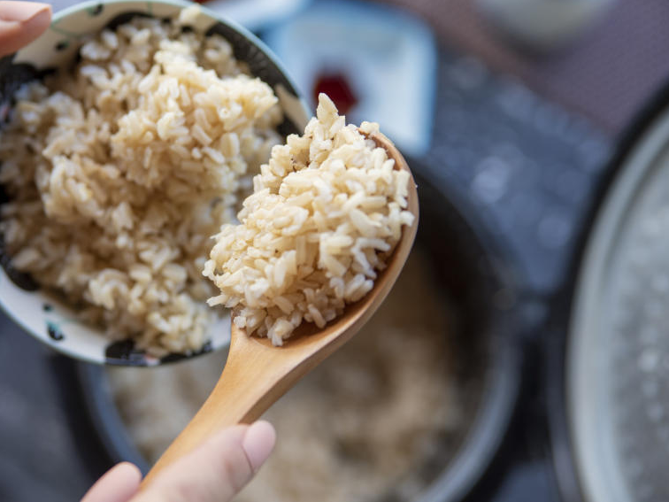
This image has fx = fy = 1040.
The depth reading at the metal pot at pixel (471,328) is 45.8 centimetres.
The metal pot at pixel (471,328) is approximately 17.9 centimetres in width.
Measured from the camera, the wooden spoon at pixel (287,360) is 30.8 centimetres away.
